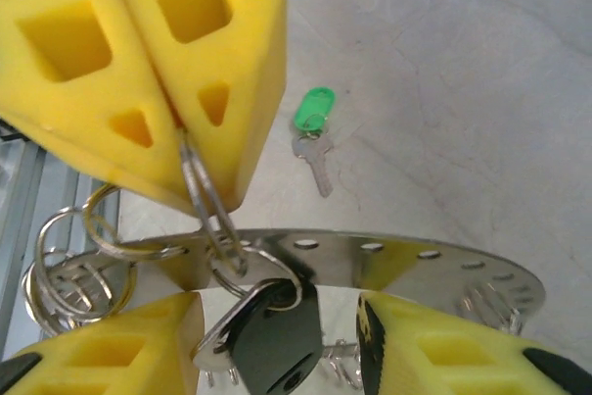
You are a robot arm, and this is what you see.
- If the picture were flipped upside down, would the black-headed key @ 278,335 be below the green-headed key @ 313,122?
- no
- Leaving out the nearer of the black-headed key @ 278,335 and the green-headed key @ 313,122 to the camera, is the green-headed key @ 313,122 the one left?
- yes
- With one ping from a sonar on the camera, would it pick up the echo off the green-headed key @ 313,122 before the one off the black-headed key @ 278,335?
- no
